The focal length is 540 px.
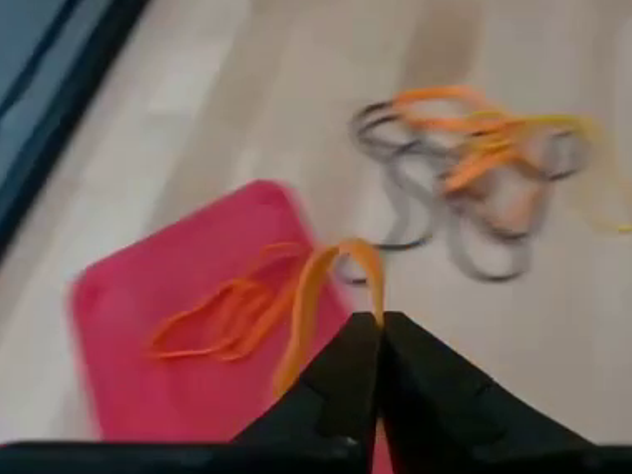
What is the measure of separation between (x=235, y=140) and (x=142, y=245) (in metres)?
0.130

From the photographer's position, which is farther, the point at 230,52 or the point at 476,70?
the point at 230,52

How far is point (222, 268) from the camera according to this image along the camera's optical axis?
31.9 centimetres

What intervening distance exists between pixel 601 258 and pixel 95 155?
13.84 inches

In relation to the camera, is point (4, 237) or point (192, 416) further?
point (4, 237)

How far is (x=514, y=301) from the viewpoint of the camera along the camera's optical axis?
0.286 meters

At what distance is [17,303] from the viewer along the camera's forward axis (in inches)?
14.25

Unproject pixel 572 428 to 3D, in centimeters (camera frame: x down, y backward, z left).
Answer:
(9.2, -25.1, -12.3)

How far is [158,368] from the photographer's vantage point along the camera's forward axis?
0.311 metres

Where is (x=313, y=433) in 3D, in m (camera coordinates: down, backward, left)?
(0.022, -0.060, 0.000)

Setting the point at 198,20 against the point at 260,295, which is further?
the point at 198,20

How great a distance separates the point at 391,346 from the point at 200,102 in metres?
0.360

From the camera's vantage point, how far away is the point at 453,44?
38.2cm

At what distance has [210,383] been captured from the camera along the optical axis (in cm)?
30.2

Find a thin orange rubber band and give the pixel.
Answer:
(325, 285)

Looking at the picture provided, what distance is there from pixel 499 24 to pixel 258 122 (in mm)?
186

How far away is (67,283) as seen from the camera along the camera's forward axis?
0.360 m

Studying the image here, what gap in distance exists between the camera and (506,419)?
62 millimetres
